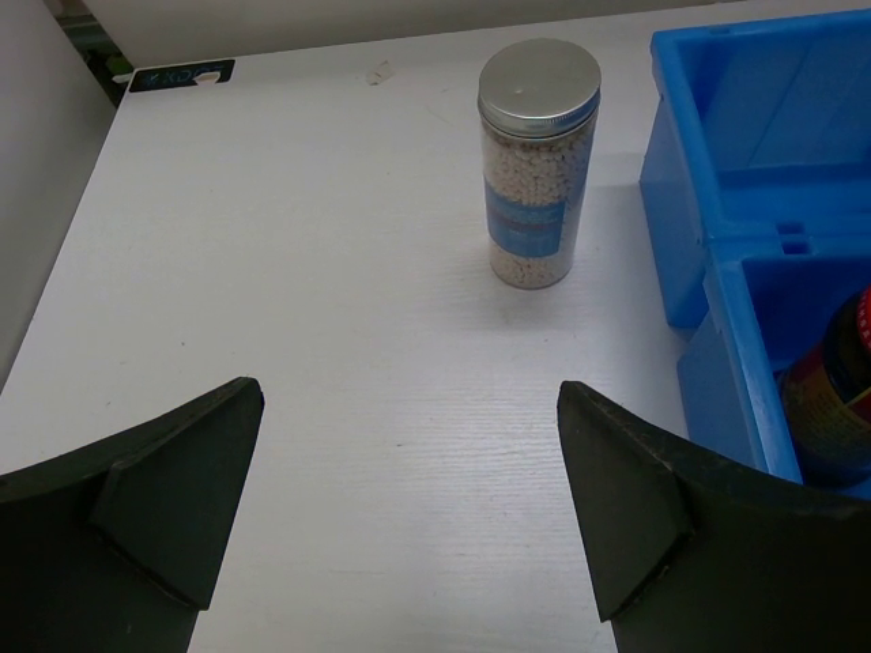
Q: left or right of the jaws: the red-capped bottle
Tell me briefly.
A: Right, judging by the image.
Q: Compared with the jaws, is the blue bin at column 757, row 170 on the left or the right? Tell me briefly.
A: It's right for the blue bin at column 757, row 170.
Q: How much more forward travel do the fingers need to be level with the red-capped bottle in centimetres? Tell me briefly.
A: About 4.2 cm.
